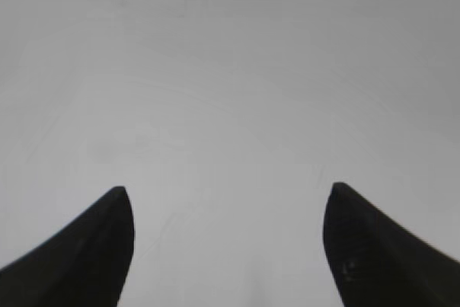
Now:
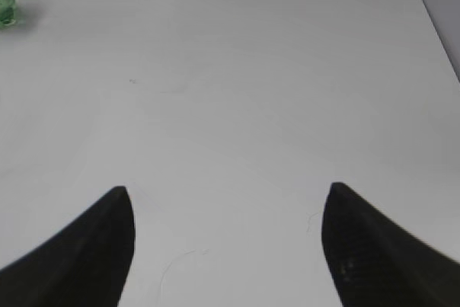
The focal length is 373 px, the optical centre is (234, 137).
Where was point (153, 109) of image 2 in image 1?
[142, 31]
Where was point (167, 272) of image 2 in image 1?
[166, 224]
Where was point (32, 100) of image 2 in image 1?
[0, 20]
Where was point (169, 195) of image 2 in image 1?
[165, 138]
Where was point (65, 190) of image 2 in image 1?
[50, 133]
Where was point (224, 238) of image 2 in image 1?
[226, 187]
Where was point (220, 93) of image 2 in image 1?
[222, 9]
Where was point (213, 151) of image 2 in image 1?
[214, 85]
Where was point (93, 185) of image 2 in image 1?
[80, 127]
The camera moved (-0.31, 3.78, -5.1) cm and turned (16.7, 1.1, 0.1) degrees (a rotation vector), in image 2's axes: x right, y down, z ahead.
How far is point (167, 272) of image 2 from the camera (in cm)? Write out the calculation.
In image 1: (166, 224)
Lens distortion: small
With the camera's turn undone = (166, 224) rotated by (-16.7, -1.1, -0.1) degrees = (150, 352)
Disparity in y = 352 − 272 = 80 px
Pixels from centre = 352 − 137 = 215 px
Depth = (focal length × move down − pixels from centre × move ahead) ÷ disparity = (373 × 3.78 − 215 × (-5.1)) ÷ 80 = (1409.94 − (-1096.5)) ÷ 80 = 2506.44 ÷ 80 = 31.3 cm
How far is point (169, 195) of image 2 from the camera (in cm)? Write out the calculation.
In image 1: (165, 138)
Lens distortion: small
With the camera's turn undone = (165, 138) rotated by (-16.7, -1.1, -0.1) degrees = (154, 250)
Disparity in y = 250 − 195 = 55 px
Pixels from centre = 250 − 137 = 113 px
Depth = (focal length × move down − pixels from centre × move ahead) ÷ disparity = (373 × 3.78 − 113 × (-5.1)) ÷ 55 = (1409.94 − (-576.3)) ÷ 55 = 1986.24 ÷ 55 = 36.1 cm
